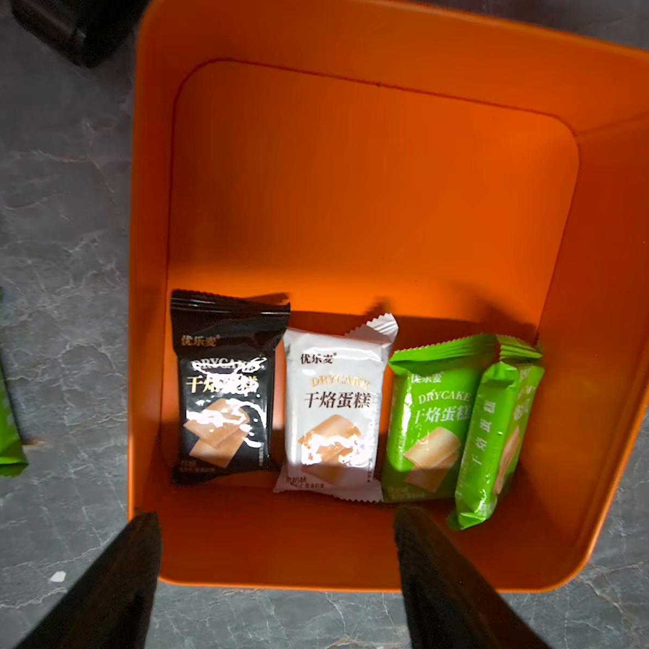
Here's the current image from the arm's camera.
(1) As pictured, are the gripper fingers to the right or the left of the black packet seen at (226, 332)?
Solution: Right
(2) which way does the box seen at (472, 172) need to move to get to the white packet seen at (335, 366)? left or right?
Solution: Left
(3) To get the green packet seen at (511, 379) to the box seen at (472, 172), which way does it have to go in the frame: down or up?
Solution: Up
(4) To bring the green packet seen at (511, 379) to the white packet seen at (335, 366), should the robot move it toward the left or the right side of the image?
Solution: Left
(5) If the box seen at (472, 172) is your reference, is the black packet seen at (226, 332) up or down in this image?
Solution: Down
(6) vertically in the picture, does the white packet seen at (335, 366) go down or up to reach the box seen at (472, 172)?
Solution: Up
